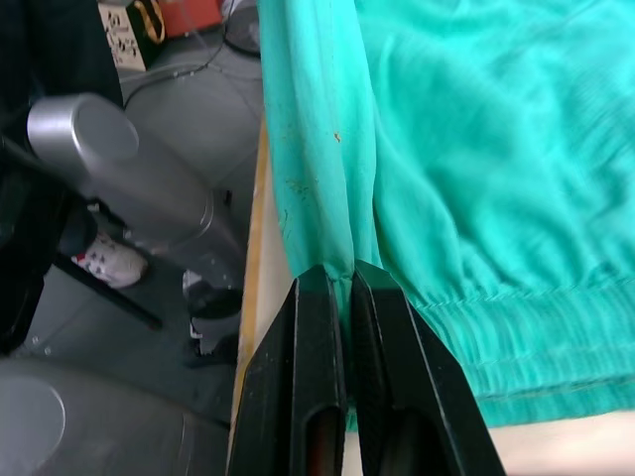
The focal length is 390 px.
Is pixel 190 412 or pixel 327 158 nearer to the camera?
pixel 327 158

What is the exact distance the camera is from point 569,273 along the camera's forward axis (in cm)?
11.3

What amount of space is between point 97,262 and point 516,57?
873 mm

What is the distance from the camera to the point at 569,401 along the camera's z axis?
0.10m

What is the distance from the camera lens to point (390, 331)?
7.0 cm

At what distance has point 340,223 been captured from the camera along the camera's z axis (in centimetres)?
9.5

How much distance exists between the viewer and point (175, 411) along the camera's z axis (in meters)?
0.30

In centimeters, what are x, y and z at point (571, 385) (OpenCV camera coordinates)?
(6.6, 3.9, 10.0)

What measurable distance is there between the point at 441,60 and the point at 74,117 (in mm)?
297

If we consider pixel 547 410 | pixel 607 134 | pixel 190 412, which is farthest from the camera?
pixel 190 412

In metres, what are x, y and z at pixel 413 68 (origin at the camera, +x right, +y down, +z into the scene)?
(0.035, -0.062, 0.144)

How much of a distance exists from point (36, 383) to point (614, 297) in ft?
0.91

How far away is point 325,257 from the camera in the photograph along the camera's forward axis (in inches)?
3.73

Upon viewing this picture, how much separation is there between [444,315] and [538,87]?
0.10 meters

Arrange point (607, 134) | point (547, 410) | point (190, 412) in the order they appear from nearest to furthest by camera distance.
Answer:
point (547, 410) → point (607, 134) → point (190, 412)

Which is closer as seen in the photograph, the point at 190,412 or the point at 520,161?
the point at 520,161

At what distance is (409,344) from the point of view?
0.222 ft

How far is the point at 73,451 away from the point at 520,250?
0.842ft

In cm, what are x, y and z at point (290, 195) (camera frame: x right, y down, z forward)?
(-0.8, -1.1, 10.8)

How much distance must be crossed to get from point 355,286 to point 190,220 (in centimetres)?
37.5

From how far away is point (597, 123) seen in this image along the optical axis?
13.7 cm

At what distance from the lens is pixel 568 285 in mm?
112

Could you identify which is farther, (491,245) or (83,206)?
(83,206)
